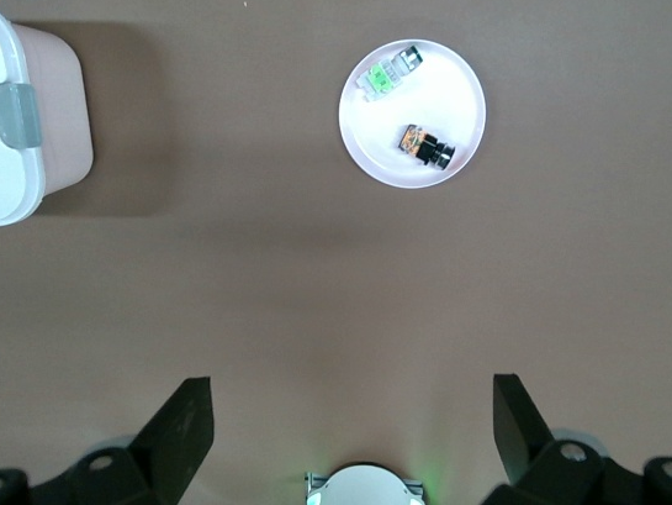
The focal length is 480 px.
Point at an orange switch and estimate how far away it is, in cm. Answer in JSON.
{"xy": [427, 146], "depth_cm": 60.3}
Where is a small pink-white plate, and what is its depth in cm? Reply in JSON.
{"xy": [461, 98], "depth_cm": 60.7}
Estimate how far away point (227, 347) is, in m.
0.71
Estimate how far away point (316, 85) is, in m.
0.61
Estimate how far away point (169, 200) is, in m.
0.66
